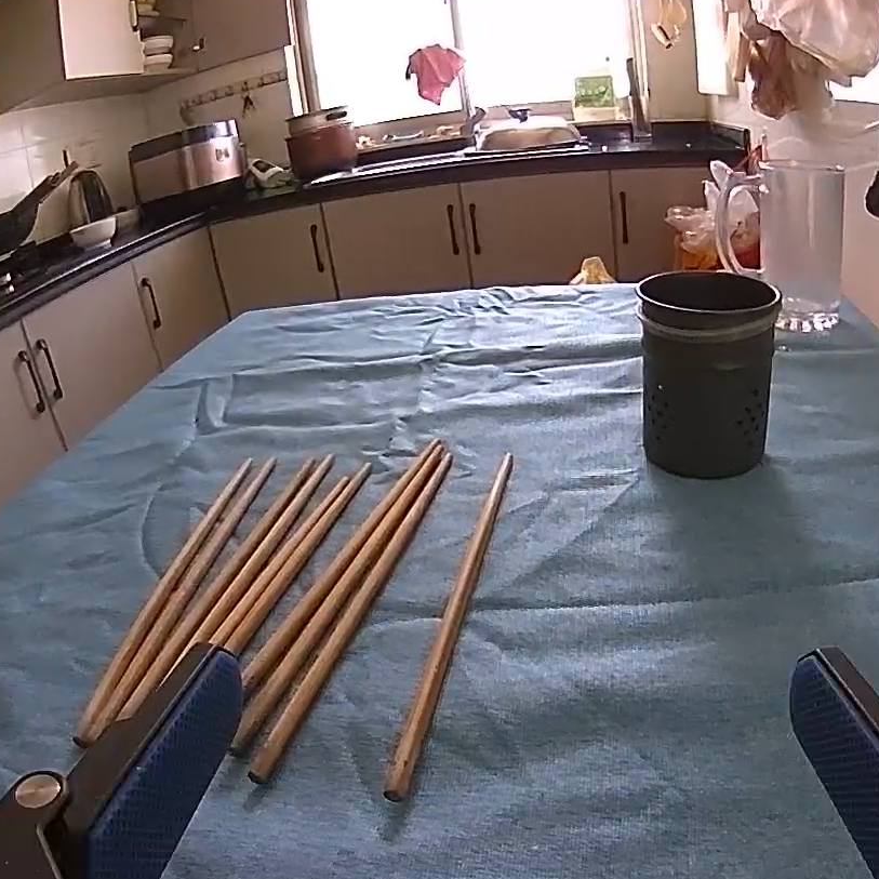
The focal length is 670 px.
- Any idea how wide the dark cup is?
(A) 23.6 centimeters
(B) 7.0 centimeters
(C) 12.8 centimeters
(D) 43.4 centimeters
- (B) 7.0 centimeters
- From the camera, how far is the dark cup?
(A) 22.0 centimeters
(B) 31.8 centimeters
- (B) 31.8 centimeters
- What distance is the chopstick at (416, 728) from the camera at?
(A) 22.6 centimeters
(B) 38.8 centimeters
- (A) 22.6 centimeters
